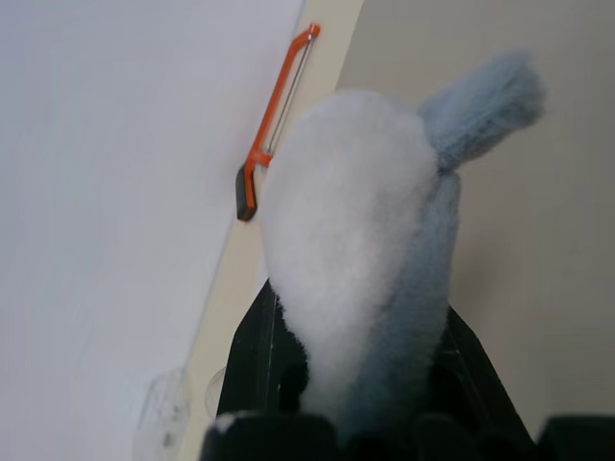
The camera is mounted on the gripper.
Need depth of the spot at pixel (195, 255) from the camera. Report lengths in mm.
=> 594
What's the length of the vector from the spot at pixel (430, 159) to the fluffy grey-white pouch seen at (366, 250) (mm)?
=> 19
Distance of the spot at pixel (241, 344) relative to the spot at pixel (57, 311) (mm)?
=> 599
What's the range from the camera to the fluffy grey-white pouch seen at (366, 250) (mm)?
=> 59
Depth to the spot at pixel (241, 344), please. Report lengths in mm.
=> 62
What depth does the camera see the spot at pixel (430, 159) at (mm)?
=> 63
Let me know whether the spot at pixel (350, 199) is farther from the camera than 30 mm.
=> yes
